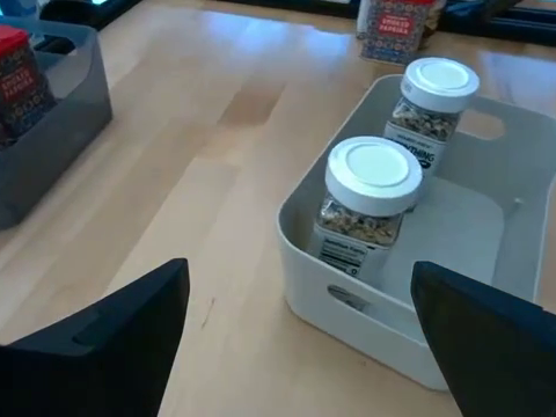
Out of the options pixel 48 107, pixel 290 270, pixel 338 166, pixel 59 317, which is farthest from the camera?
pixel 48 107

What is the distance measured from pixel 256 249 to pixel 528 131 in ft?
0.707

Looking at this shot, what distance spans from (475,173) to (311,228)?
0.172m

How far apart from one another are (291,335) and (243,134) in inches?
8.19

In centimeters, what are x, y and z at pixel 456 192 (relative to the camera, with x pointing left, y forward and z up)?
(-15.1, 32.6, 1.3)

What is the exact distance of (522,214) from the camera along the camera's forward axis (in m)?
0.280

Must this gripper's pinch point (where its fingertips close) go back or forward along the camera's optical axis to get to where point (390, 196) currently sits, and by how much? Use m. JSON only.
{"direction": "forward", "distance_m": 0.060}

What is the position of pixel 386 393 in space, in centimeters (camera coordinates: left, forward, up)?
(-6.3, 22.0, -10.8)

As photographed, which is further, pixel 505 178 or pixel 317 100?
pixel 317 100

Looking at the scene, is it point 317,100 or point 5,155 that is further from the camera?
point 317,100

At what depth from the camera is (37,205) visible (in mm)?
301

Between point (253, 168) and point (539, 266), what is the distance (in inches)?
8.71

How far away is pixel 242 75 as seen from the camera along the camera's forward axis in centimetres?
44.7

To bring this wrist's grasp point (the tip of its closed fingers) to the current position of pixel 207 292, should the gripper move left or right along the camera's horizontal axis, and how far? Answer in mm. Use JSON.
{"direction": "left", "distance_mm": 53}

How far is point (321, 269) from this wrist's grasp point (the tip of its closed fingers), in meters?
0.077

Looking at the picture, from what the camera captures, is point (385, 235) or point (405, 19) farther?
point (405, 19)

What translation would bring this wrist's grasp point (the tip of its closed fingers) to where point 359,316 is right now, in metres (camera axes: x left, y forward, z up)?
(-0.039, 0.090, -0.037)

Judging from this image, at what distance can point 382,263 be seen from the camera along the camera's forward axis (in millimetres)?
205

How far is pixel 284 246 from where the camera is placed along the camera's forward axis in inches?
7.46

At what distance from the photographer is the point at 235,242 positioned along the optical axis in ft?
0.938

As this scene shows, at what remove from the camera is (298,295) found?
0.221m

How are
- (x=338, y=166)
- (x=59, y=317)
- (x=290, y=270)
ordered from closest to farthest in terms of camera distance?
(x=338, y=166) → (x=290, y=270) → (x=59, y=317)

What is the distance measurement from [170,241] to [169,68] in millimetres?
263

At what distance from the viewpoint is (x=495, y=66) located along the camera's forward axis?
0.485m

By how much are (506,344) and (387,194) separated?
10.4 cm

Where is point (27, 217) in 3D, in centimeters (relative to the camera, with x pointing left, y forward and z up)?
(20.4, 29.2, -0.7)

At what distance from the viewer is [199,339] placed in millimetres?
235
